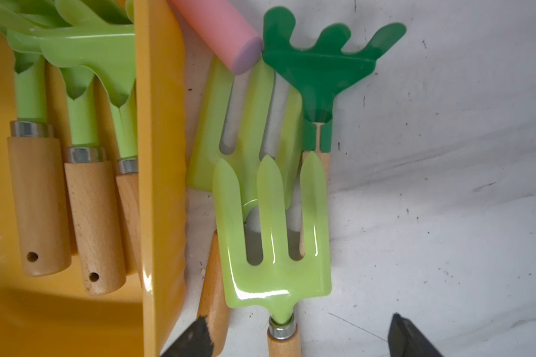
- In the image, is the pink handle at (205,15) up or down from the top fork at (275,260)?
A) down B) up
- B) up
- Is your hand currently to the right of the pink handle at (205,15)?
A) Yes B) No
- A) Yes
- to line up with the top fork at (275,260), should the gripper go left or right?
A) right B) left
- B) left
